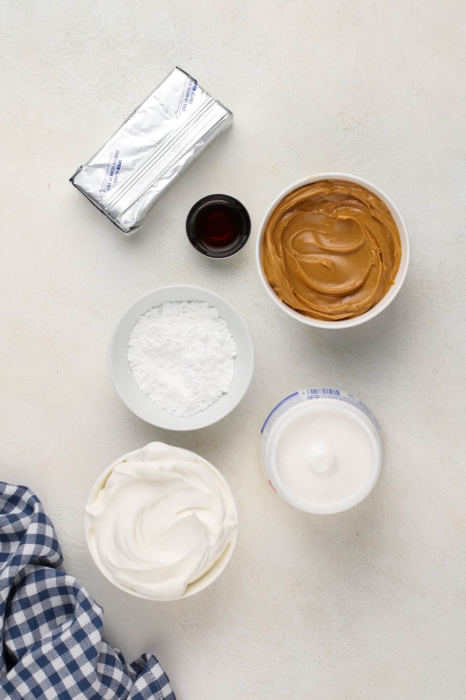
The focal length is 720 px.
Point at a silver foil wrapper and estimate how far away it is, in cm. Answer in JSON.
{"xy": [152, 149], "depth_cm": 56.5}
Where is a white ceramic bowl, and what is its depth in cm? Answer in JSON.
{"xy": [397, 279], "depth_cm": 52.5}
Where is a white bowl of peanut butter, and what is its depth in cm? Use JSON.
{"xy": [332, 250], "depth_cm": 53.3}
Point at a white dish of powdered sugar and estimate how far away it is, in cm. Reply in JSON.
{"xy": [181, 357], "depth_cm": 56.1}
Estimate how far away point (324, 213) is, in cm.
53.4
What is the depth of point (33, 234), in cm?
59.3
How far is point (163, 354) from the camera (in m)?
0.563
